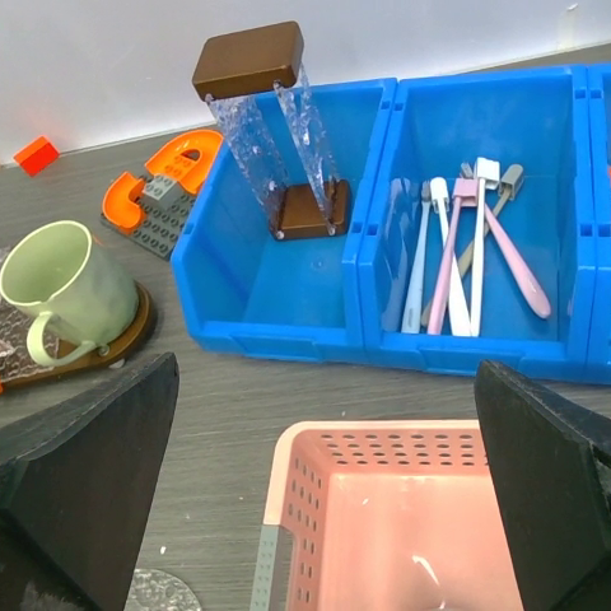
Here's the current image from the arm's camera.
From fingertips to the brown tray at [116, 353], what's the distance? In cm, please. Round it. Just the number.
41

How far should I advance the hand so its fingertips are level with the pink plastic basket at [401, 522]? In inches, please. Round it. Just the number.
2

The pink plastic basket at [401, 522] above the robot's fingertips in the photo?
no

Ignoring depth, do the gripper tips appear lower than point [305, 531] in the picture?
no

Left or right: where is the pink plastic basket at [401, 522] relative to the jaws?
right

